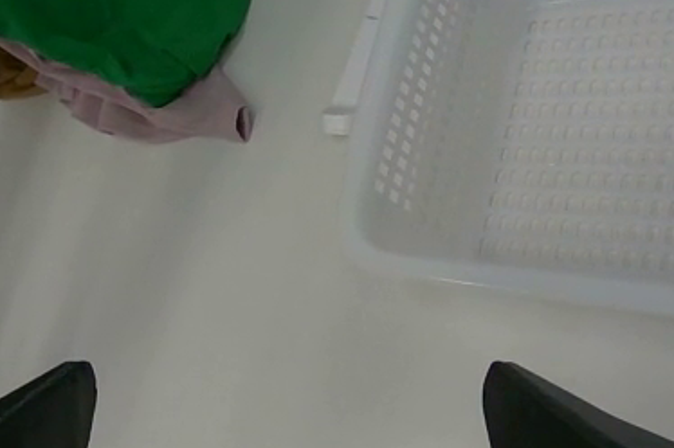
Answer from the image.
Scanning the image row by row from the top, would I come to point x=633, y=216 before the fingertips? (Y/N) Y
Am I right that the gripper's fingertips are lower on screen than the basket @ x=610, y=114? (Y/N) Y
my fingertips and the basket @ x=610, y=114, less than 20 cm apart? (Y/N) N
